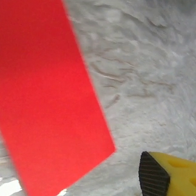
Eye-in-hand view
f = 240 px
the sheet @ (25,76) sideways correction - Left by 34 millimeters
the sheet @ (25,76) depth value - 195 millimeters
